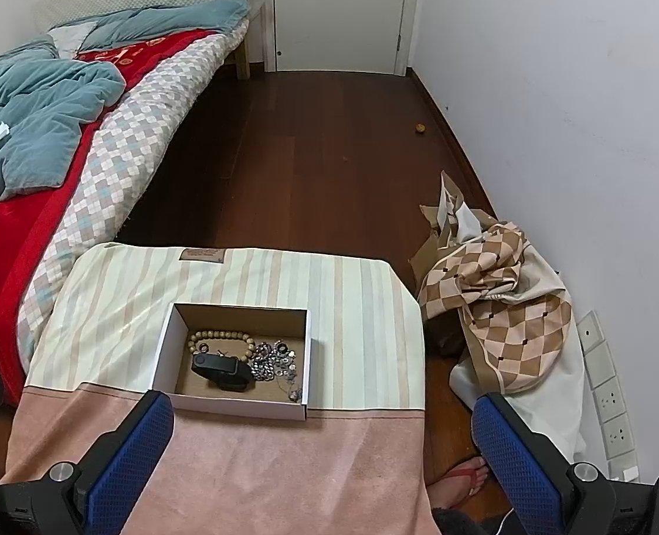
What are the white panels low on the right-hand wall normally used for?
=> They are power outlets, used for plugging in electrical devices.
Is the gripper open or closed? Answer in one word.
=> Open
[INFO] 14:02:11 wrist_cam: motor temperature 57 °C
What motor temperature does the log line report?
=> The log line reports a motor temperature of 57 °C.
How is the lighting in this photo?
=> Fairly even indoor light
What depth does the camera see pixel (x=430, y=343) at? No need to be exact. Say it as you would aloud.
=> ninety-seven centimetres
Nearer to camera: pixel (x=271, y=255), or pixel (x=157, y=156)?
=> pixel (x=271, y=255)
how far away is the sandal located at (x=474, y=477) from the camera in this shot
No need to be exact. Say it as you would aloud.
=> sixty-seven centimetres
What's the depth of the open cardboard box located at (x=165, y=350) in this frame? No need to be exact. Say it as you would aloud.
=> forty centimetres
